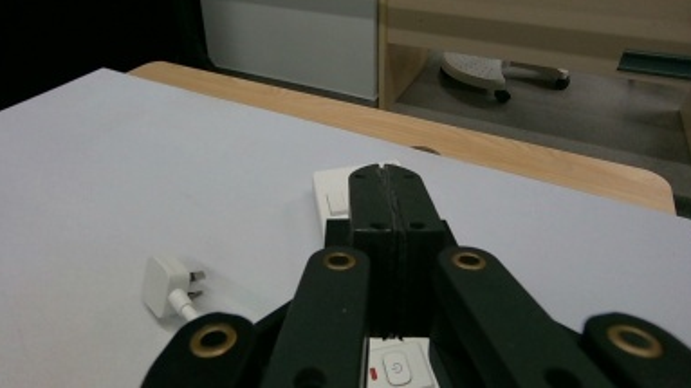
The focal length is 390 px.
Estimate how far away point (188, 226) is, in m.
0.351
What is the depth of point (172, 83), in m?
0.638
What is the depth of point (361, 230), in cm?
7.7
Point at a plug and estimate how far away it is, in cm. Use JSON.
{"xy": [168, 278], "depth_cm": 26.1}
